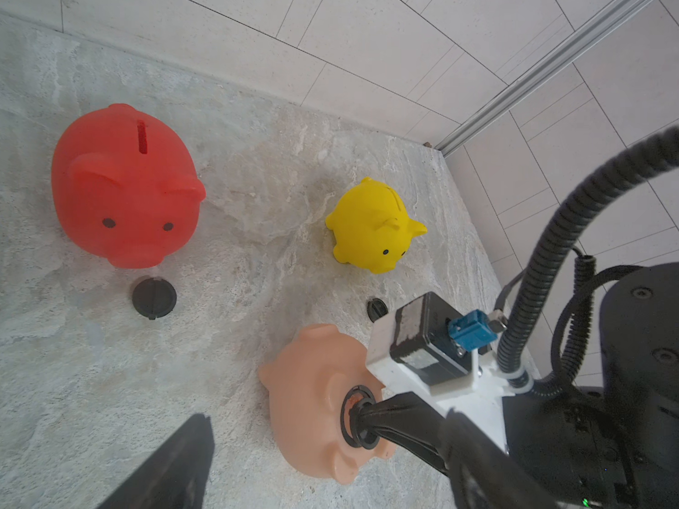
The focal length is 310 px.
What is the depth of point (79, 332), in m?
0.237
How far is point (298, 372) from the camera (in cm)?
26.0
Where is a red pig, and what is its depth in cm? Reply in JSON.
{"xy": [128, 192], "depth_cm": 21.3}
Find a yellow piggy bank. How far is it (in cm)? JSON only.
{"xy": [368, 221], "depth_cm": 38.1}
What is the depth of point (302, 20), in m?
0.413
